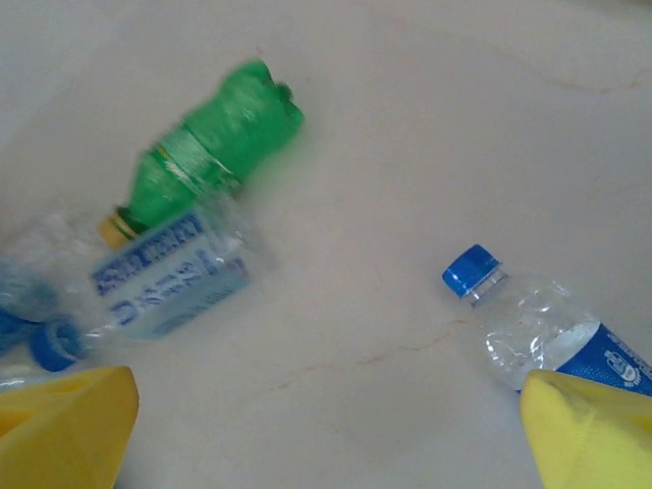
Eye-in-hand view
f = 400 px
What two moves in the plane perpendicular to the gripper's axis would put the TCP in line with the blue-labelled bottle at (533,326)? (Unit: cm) Move 10.5 centimetres to the right and 5.7 centimetres down.
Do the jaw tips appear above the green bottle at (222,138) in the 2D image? No.
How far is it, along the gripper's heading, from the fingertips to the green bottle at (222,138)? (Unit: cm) Approximately 19.3 centimetres.
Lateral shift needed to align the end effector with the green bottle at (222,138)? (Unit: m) 0.069 metres to the left, more or less.
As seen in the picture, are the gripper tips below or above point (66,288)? In the picture, the gripper tips are below point (66,288).
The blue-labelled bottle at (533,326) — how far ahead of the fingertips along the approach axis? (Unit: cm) I'd say 9.5 centimetres.
